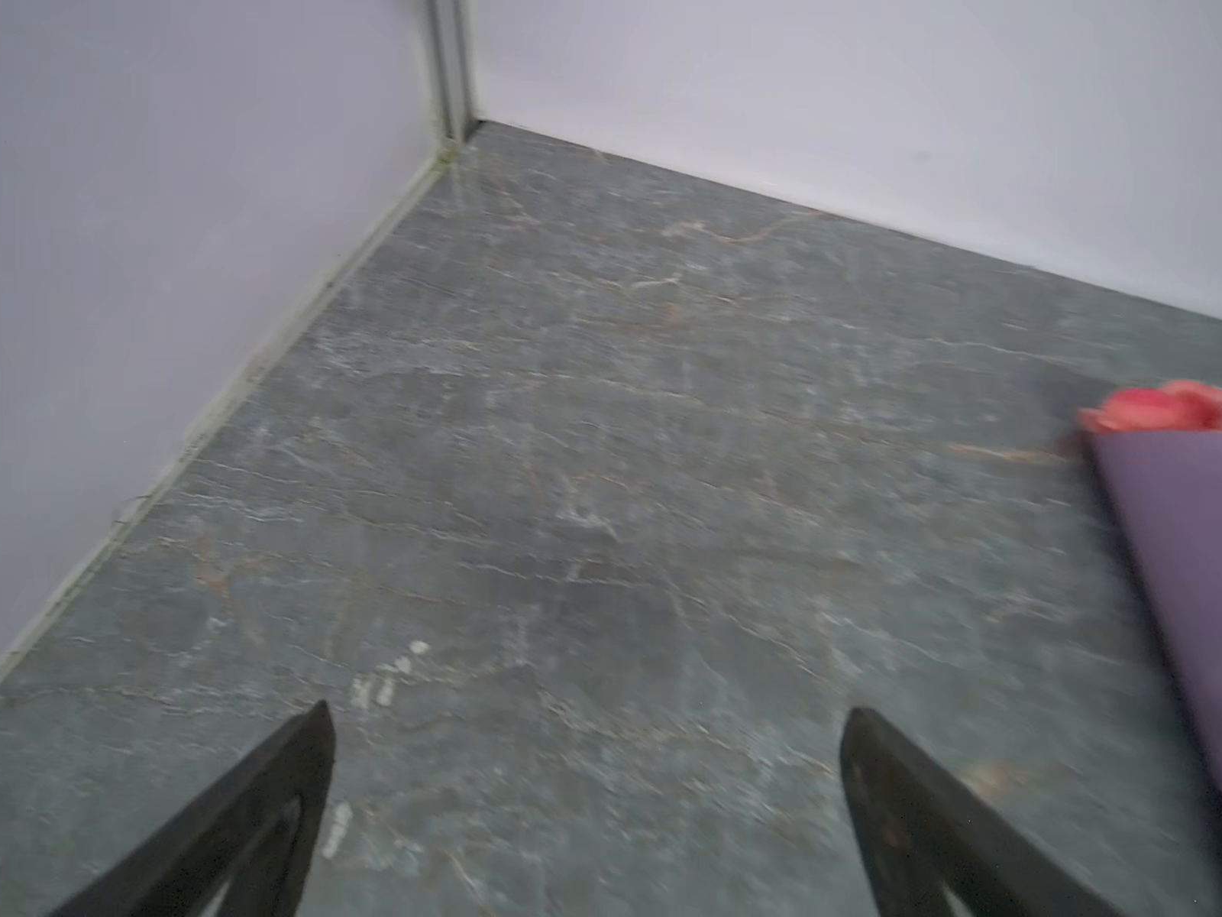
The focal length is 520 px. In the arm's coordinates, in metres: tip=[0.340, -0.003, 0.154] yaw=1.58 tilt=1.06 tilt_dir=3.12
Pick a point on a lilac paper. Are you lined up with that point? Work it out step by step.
Lilac paper: pixel (1177, 469)
Spot straight below the gripper: (549, 793)
Offset right in the picture ≈ 0.297 m
Offset up in the picture ≈ 0.117 m
Picture right, in the arm's axes = (cos(yaw), sin(yaw)) = (cos(1.58), sin(1.58)) = (-0.009, 1.000)
Picture up, in the arm's axes = (-sin(yaw), cos(yaw)) = (-1.000, -0.009)
Move = offset right × picture right + offset up × picture up = 0.297 × (-0.009, 1.000) + 0.117 × (-1.000, -0.009) = (-0.120, 0.296) m
Goal = tip + move = (0.340, -0.003) + (-0.120, 0.296) = (0.220, 0.293) m
Length of the move = √((-0.120)² + 0.296²) = 0.319 m
Lined up (within 0.02 m)? 0.319 ≥ 0.02, so no
